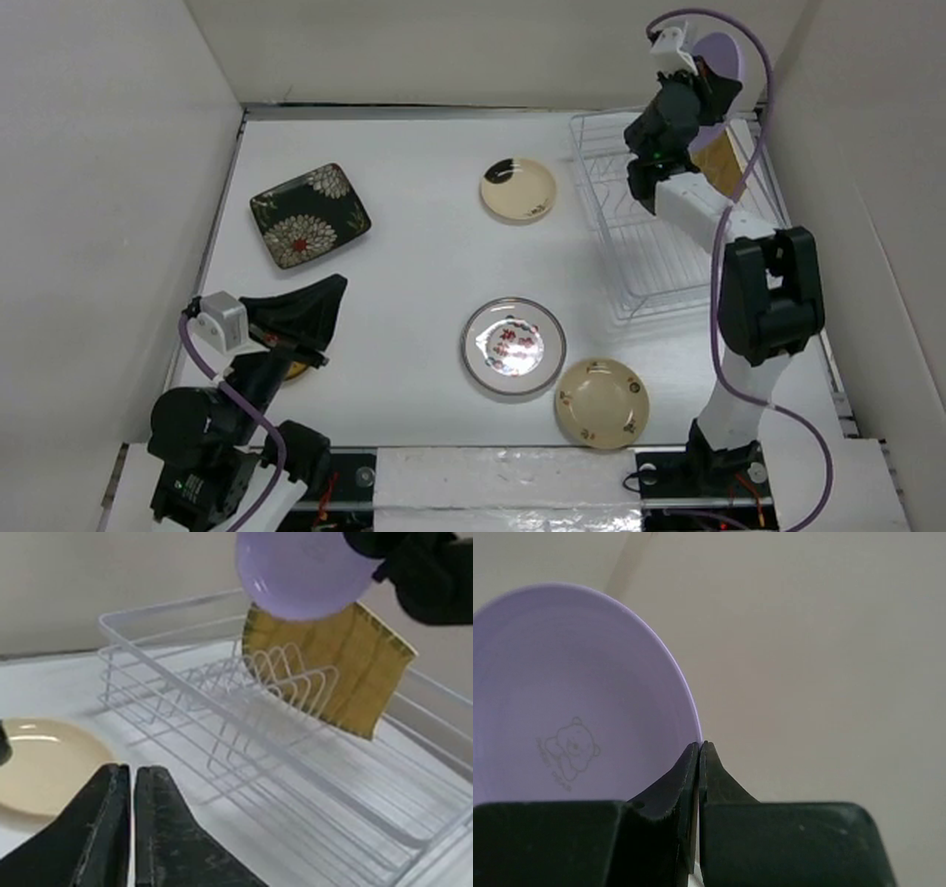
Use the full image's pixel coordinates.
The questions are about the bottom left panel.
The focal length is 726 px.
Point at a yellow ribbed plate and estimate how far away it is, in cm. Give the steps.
Position in the image: (333, 658)
Opposite edges: (248, 613), (392, 692)
Span in the image = √((392 − 248)² + (692 − 613)²) = 164 px
Physical span ≈ 20.4 cm
Distance from the camera = focal length × physical span / span in the image = 726 × 20.4 / 164 = 90.3 cm
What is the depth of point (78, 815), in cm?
11.0
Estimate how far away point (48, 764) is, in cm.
71.7
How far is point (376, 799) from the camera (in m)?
0.811
